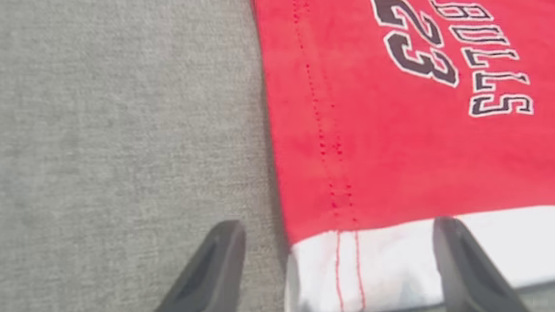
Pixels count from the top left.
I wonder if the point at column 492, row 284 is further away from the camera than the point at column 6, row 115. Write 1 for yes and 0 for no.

0

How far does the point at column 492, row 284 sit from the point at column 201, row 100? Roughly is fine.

Straight line: 98mm.

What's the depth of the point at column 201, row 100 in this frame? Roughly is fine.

Its depth is about 146mm.

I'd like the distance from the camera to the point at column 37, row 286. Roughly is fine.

About 112mm.

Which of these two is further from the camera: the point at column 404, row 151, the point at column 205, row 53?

The point at column 205, row 53 is the farther one.

